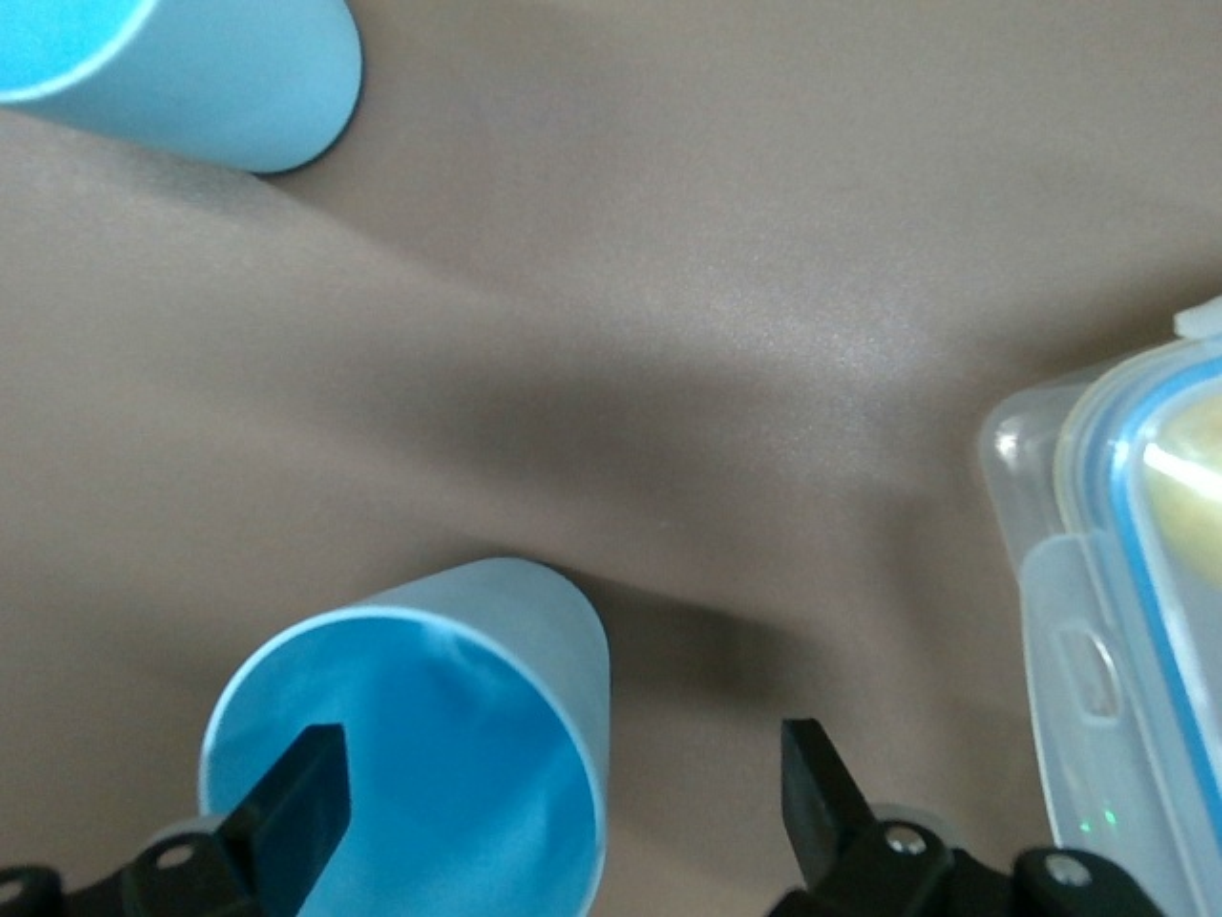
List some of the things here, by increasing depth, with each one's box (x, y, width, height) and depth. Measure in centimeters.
- light blue cup: [0, 0, 363, 172], 16.6 cm
- clear plastic food container: [981, 300, 241, 617], 17.3 cm
- light blue cup: [200, 560, 409, 357], 21.7 cm

